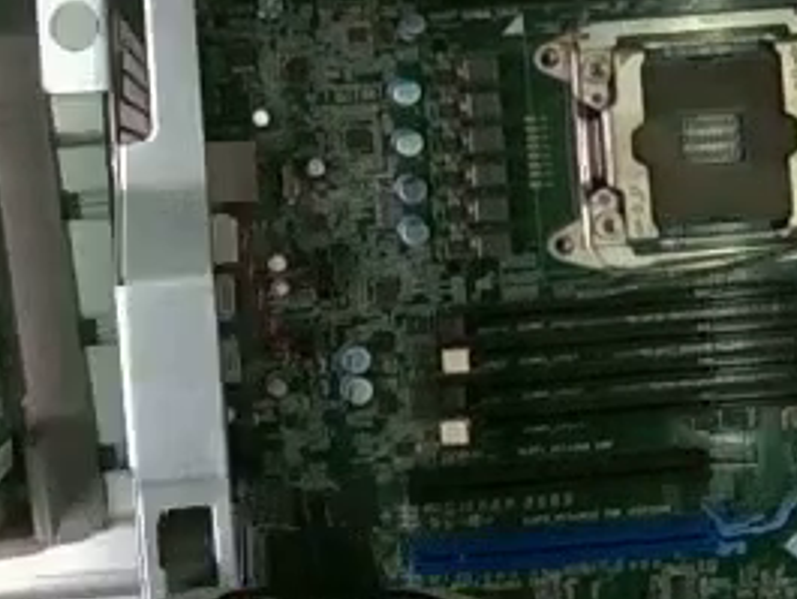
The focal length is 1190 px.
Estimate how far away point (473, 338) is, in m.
0.35
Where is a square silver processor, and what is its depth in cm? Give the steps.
Position in the image: (711, 127)
Endpoints: (699, 13), (719, 259)
Span in pixels = sqrt((719 - 699)**2 + (259 - 13)**2) = 247 px
Physical span ~ 7.4 cm
Depth = focal length * physical span / span in pixels = 1190 * 7.4 / 247 = 35.7 cm
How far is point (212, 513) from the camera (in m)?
0.20
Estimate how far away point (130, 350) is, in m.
0.20
